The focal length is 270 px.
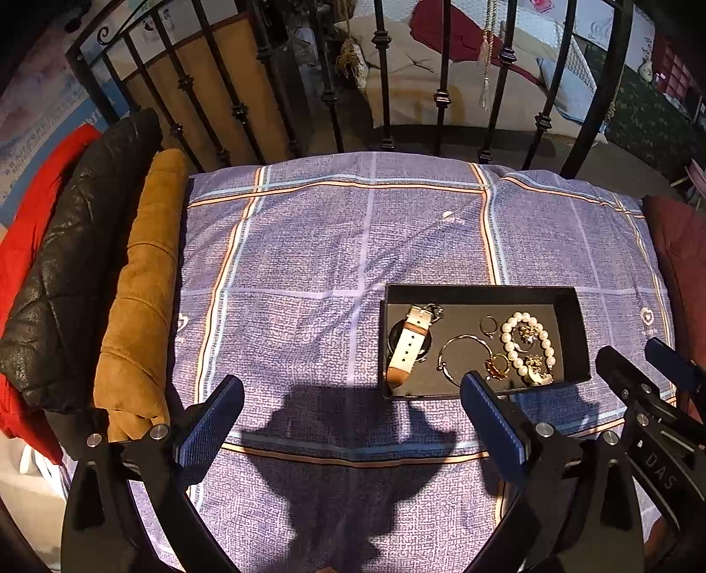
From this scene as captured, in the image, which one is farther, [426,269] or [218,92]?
[218,92]

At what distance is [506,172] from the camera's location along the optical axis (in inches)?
12.23

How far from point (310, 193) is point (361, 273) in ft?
0.441

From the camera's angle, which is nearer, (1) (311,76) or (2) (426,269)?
(2) (426,269)

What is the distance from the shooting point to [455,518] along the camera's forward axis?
16.6 centimetres

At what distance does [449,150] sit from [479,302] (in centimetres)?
109.3

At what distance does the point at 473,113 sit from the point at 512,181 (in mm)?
729

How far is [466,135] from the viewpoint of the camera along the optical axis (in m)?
1.011

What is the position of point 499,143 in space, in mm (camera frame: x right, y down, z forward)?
(747, -781, 1062)

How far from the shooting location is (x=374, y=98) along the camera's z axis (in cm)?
78.5

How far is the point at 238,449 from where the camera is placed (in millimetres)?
208

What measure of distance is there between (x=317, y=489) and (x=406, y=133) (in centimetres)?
131.0

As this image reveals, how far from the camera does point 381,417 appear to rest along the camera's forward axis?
216mm

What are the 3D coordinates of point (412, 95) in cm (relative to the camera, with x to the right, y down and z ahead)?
(21.5, -71.5, 75.0)

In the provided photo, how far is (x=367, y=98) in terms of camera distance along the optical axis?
0.795 meters

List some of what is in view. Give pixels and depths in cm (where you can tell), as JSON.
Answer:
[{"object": "small ring", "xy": [489, 325]}, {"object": "thin bangle", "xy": [463, 352]}, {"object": "purple checked quilt", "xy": [309, 273], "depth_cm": 28.3}]

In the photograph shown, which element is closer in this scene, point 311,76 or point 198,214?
point 198,214

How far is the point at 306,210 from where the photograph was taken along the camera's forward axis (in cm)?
32.2
